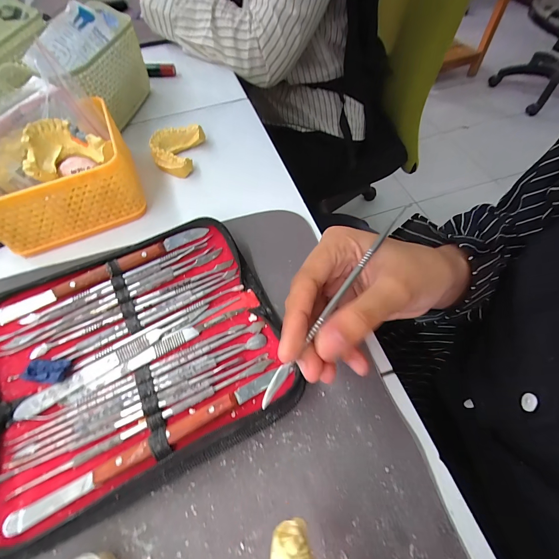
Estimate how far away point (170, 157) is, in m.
0.331
